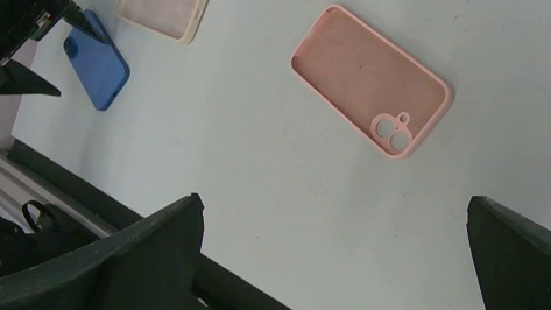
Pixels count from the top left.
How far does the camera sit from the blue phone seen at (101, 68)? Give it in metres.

In camera coordinates, the blue phone seen at (101, 68) has a depth of 0.584 metres.

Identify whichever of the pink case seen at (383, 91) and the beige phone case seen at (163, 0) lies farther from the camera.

Between the pink case seen at (383, 91) and the beige phone case seen at (163, 0), the greater distance from the camera belongs to the beige phone case.

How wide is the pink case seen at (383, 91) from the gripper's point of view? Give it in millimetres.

The true width of the pink case seen at (383, 91) is 73 millimetres.

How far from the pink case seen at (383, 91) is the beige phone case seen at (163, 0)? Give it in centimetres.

Taking depth into account, the beige phone case seen at (163, 0) and the pink case seen at (383, 91) are 32.3 centimetres apart.

